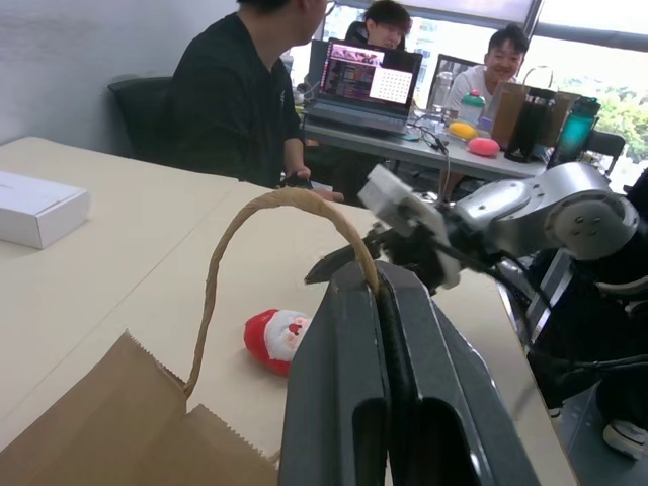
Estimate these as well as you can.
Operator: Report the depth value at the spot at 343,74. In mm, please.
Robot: 1337 mm
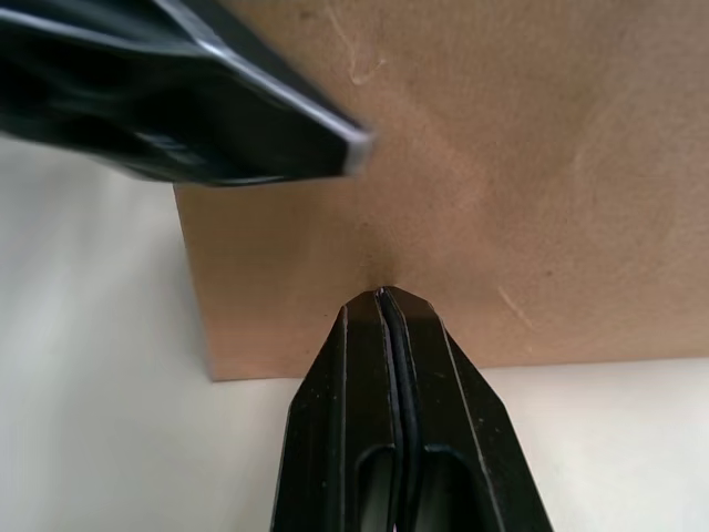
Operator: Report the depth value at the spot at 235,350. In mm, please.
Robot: 111 mm
